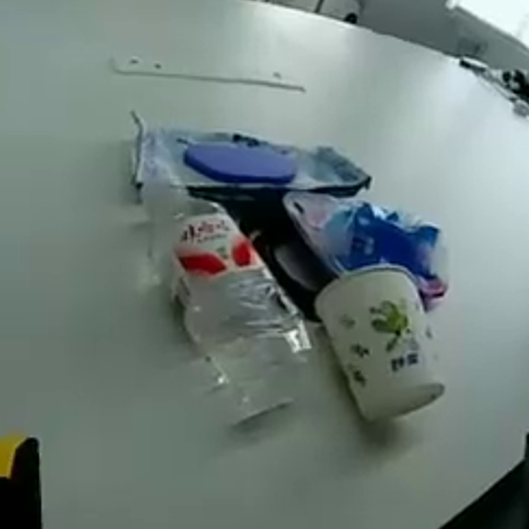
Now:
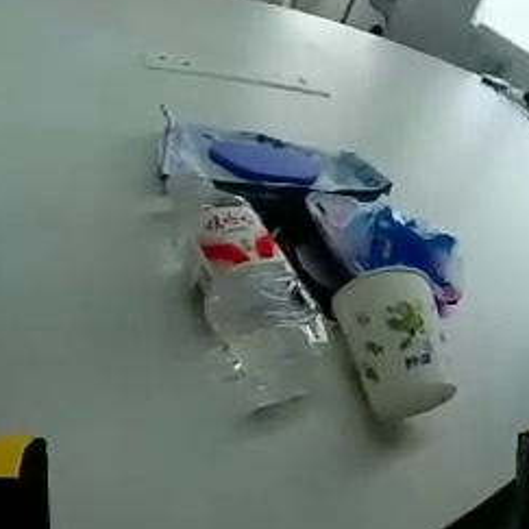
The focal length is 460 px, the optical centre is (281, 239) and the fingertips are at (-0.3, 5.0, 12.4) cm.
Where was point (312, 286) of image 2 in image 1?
[293, 289]
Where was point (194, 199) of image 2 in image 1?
[169, 208]
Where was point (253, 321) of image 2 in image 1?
[233, 330]
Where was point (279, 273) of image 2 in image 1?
[259, 280]
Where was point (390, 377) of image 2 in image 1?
[377, 380]
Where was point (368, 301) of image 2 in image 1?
[352, 302]
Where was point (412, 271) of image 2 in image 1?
[395, 268]
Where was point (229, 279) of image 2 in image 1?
[207, 289]
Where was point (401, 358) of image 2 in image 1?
[387, 359]
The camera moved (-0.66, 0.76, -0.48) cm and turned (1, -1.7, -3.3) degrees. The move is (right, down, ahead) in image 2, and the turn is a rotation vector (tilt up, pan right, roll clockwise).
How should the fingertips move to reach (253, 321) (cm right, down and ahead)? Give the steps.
In image 1: (233, 330)
Lens distortion: small
Corrected for the turn = (233, 330) rotated by (-1, 1.7, 3.3) degrees = (241, 336)
Parallax in y = 336 - 321 = 15 px
Pixels from centre = 336 - 239 = 97 px
Depth = (focal length × move down - pixels from centre × move ahead) / parallax = (460 × 0.76 - 97 × (-0.48)) / 15 = (349.6 - (-46.56)) / 15 = 396.16 / 15 = 26.4 cm
Right of the camera = (x - centre x) × depth / focal length = (253 - 281) × 26.4 / 460 = -1.6 cm
Down from the camera = (y - centre y) × depth / focal length = (321 - 239) × 26.4 / 460 = 4.7 cm
Offset = (right, down, depth) - fingertips = (-1.6, 4.7, 26.4) - (-0.3, 5.0, 12.4) = (-1.3, -0.3, 14.0) cm
Between the fingers? no
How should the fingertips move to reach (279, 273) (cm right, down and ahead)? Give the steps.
In image 1: (259, 280)
Lens distortion: small
Corrected for the turn = (259, 280) rotated by (-1, 1.7, 3.3) degrees = (270, 287)
Parallax in y = 287 - 273 = 14 px
Pixels from centre = 287 - 239 = 48 px
Depth = (focal length × move down - pixels from centre × move ahead) / parallax = (460 × 0.76 - 48 × (-0.48)) / 14 = (349.6 - (-23.04)) / 14 = 372.64 / 14 = 26.6 cm
Right of the camera = (x - centre x) × depth / focal length = (279 - 281) × 26.6 / 460 = -0.1 cm
Down from the camera = (y - centre y) × depth / focal length = (273 - 239) × 26.6 / 460 = 2.0 cm
Offset = (right, down, depth) - fingertips = (-0.1, 2.0, 26.6) - (-0.3, 5.0, 12.4) = (0.2, -3.0, 14.2) cm
Between the fingers? no
